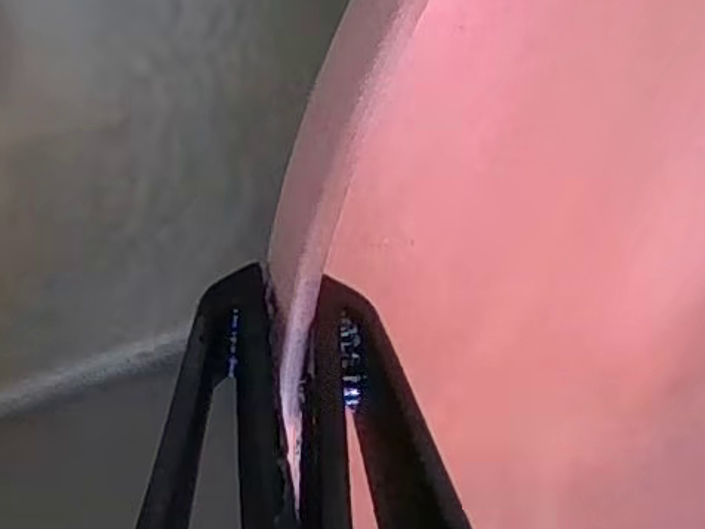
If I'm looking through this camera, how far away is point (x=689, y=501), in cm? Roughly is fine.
23 centimetres
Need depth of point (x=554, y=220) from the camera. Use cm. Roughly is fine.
19 centimetres
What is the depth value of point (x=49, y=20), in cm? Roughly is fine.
43 centimetres
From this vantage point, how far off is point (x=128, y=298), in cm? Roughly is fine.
49 centimetres
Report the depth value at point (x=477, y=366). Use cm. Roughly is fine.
18 centimetres
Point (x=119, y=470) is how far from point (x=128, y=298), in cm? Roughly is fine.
11 centimetres
